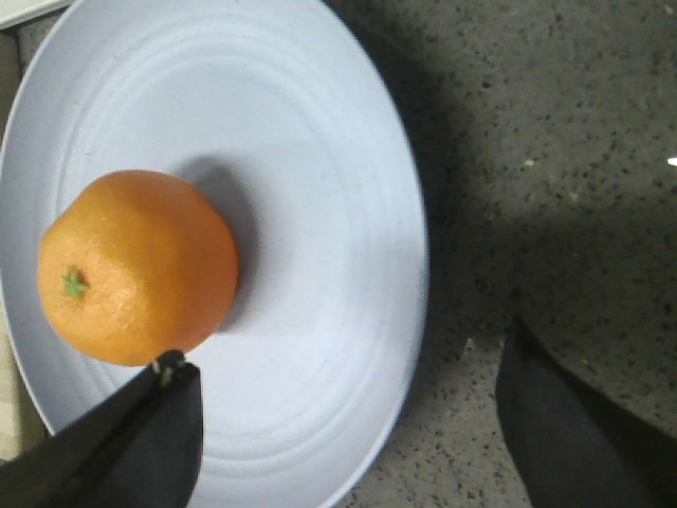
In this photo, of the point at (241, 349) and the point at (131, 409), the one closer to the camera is the point at (131, 409).
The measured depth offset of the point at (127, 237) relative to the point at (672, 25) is 3.0cm.
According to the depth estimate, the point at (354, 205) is 19.1cm from the camera.
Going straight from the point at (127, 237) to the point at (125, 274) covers 1.3cm.
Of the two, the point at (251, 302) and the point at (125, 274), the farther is the point at (251, 302).
